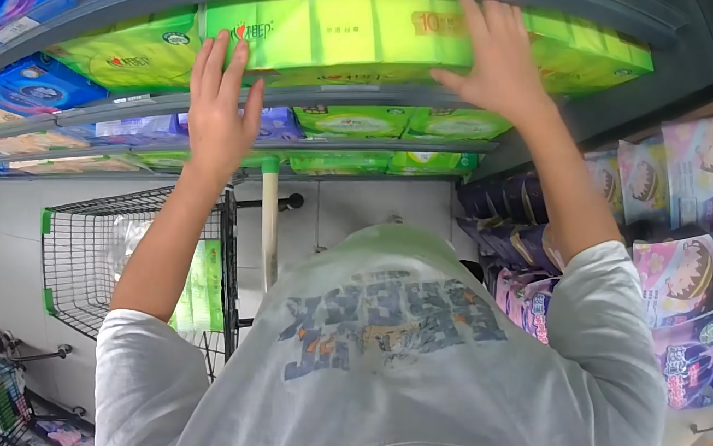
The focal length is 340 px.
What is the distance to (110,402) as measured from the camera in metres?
0.204

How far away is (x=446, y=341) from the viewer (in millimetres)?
253

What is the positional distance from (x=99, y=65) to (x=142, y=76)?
0.288 ft

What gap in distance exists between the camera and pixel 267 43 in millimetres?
313

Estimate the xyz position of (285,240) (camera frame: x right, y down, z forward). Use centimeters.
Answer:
(-29.2, 7.4, 138.1)

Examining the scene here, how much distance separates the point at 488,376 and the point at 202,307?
2.698 feet

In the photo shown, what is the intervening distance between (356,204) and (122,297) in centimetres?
126.7

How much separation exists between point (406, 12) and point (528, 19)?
0.163 m

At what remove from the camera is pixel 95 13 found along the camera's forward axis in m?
0.266

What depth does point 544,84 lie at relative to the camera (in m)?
0.458

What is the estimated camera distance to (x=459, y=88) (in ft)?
1.102

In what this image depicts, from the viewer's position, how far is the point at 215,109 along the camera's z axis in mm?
296

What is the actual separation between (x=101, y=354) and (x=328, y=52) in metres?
0.398

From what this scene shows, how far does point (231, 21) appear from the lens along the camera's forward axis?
0.304 m

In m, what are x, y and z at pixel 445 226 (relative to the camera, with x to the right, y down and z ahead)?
(0.404, 0.021, 1.493)

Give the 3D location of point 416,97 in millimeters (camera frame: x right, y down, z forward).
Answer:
(122, -241, 619)

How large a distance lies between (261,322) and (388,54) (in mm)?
311

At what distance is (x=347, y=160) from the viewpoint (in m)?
1.170
